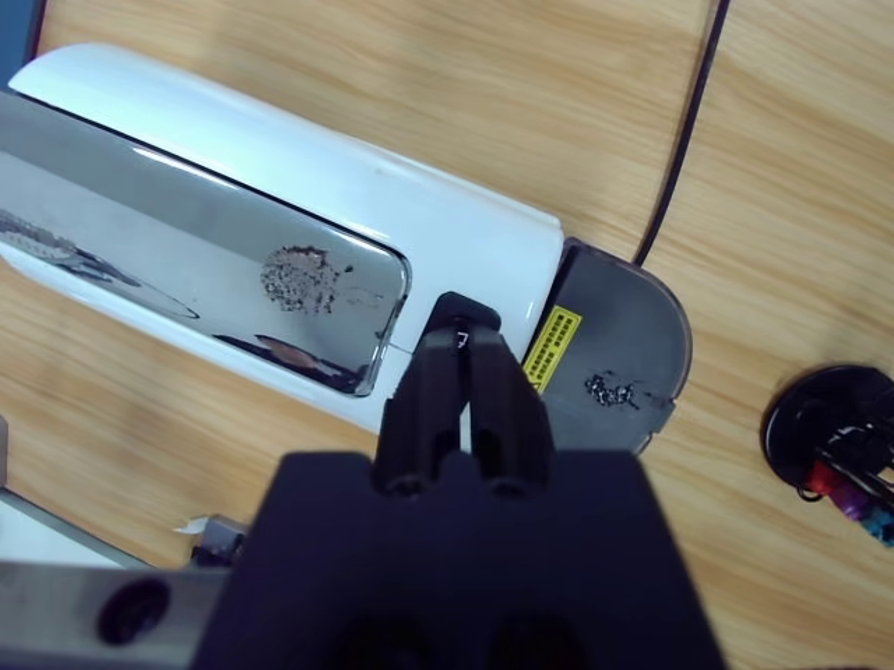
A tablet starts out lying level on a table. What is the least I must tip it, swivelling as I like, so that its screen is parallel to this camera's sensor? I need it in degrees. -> 15 degrees
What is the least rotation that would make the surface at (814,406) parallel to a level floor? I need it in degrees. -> 5 degrees
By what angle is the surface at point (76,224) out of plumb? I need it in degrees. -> 88 degrees
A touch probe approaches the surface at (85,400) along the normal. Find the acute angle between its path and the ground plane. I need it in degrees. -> 90 degrees
